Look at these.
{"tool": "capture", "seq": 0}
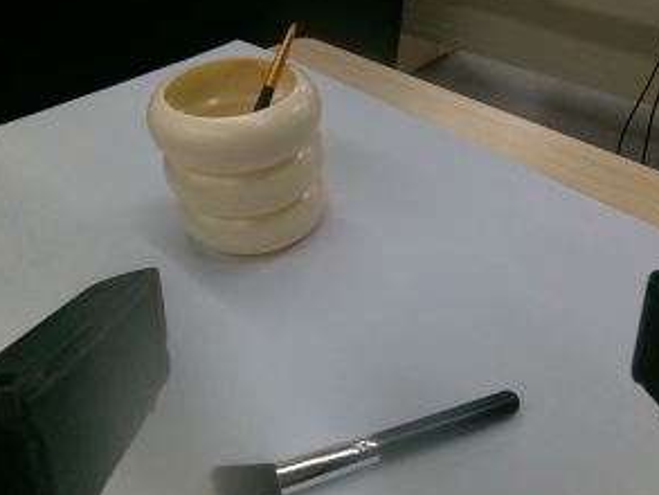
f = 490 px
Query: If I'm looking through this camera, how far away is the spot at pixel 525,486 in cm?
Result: 20.8 centimetres.
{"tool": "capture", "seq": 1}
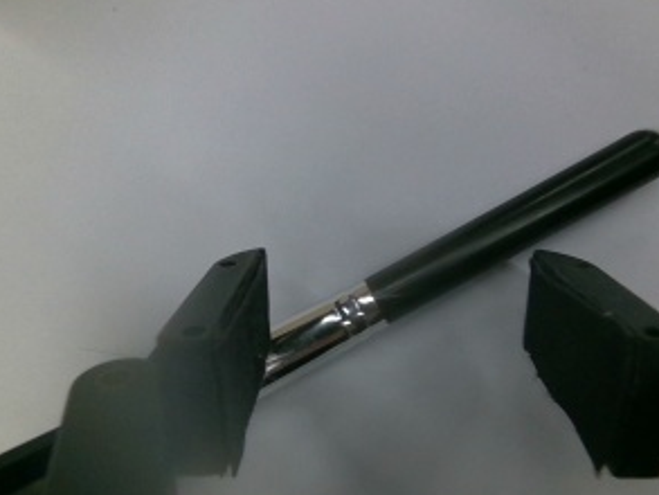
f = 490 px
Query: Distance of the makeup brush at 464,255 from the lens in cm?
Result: 10.8 centimetres.
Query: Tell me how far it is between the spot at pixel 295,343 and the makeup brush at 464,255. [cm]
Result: 4.3 centimetres.
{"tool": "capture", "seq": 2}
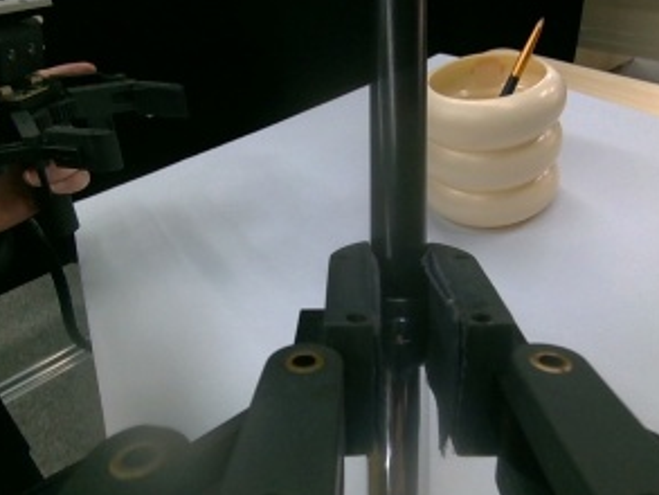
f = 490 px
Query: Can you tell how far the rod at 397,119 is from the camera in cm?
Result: 8.1 centimetres.
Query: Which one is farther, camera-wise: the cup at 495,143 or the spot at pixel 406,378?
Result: The cup at 495,143.
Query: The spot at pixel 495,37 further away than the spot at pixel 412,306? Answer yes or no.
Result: Yes.
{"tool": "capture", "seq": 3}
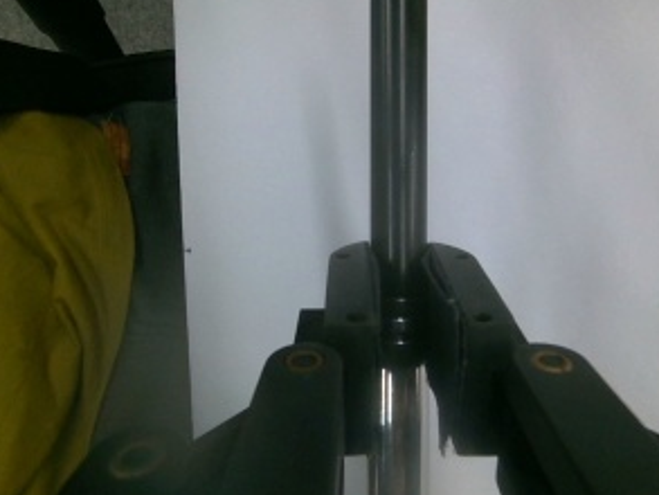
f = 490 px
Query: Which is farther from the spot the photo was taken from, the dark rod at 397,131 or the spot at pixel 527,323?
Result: The spot at pixel 527,323.
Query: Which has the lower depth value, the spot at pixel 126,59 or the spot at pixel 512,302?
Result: The spot at pixel 512,302.
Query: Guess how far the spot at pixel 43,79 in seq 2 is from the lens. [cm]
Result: 34.8 centimetres.
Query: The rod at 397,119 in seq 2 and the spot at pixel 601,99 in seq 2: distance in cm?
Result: 47.4 centimetres.
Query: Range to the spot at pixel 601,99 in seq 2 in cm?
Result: 46.2 centimetres.
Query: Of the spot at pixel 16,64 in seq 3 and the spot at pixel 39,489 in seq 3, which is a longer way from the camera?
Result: The spot at pixel 16,64 in seq 3.
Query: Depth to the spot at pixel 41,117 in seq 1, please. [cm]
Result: 13.8 centimetres.
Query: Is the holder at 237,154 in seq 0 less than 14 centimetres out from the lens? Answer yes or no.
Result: No.
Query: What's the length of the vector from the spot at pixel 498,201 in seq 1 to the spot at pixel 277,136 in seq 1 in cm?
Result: 5.8 centimetres.
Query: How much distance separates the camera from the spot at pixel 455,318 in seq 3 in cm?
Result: 7.2 centimetres.
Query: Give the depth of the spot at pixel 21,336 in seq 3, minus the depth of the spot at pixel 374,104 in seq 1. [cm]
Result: 14.3 centimetres.
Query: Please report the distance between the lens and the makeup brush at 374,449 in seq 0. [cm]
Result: 21.7 centimetres.
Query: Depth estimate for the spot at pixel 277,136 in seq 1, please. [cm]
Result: 12.7 centimetres.
